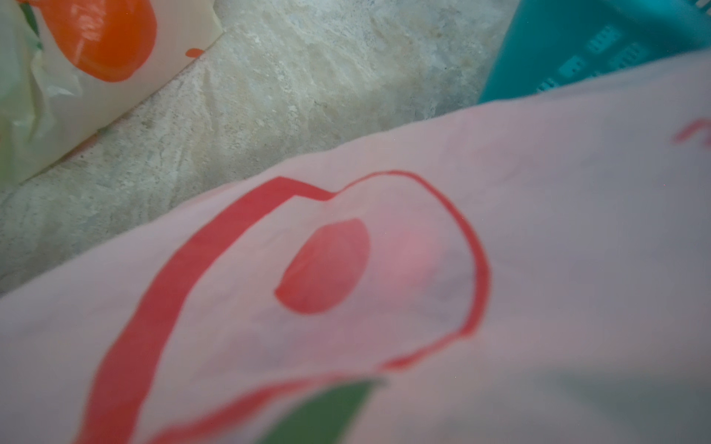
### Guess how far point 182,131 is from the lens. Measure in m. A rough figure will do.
0.16 metres

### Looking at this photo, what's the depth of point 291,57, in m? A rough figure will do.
0.18 metres

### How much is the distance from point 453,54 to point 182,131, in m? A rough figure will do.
0.20 metres

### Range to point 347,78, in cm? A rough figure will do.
18 centimetres

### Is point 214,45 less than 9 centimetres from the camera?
no

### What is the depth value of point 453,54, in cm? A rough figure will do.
19 centimetres

